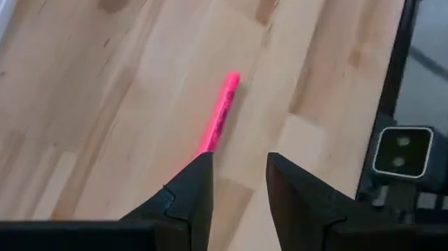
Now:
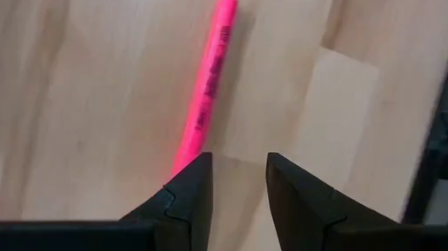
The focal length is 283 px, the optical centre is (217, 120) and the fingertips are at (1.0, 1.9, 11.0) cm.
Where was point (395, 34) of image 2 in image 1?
[336, 109]
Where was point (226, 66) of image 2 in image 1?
[228, 117]
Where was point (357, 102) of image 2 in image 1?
[311, 152]
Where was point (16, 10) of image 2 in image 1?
[107, 67]
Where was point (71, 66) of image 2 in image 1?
[133, 103]
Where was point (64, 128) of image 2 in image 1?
[120, 145]
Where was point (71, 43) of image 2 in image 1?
[136, 90]
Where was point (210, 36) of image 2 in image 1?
[220, 96]
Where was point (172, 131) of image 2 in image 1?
[189, 154]
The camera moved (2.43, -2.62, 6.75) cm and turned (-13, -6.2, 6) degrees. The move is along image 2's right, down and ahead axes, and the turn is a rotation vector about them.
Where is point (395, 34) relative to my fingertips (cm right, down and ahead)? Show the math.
In image 1: (336, 109)
Lens distortion: small
Without the rotation = (336, 109) rotated by (13, 6.2, -6) degrees = (374, 25)
Parallax in x = 374 - 395 = -21 px
Pixels from centre = 374 - 217 = 157 px
Depth = (focal length * move right - pixels from centre * move ahead) / parallax = (283 * 2.43 - 157 * 6.75) / (-21) = (687.69 - 1059.75) / (-21) = -372.06 / (-21) = 17.7 cm
Right of the camera: about 11.3 cm
Down from the camera: about -5.4 cm
Offset = (right, down, depth) - fingertips = (11.3, -5.4, 17.7) - (1.0, 1.9, 11.0) = (10.3, -7.3, 6.7) cm
Would the fingertips close on that exact spot? no
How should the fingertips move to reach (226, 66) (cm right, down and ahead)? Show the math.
In image 1: (228, 117)
Lens distortion: small
Without the rotation = (228, 117) rotated by (13, 6.2, -6) degrees = (256, 48)
Parallax in x = 256 - 226 = 30 px
Pixels from centre = 256 - 217 = 39 px
Depth = (focal length * move right - pixels from centre * move ahead) / parallax = (283 * 2.43 - 39 * 6.75) / 30 = (687.69 - 263.25) / 30 = 424.44 / 30 = 14.1 cm
Right of the camera = (x - centre x) * depth / focal length = (226 - 217) * 14.1 / 283 = 0.4 cm
Down from the camera = (y - centre y) * depth / focal length = (66 - 120) * 14.1 / 283 = -2.7 cm
Offset = (right, down, depth) - fingertips = (0.4, -2.7, 14.1) - (1.0, 1.9, 11.0) = (-0.6, -4.6, 3.1) cm
Would the fingertips close on that exact spot? no
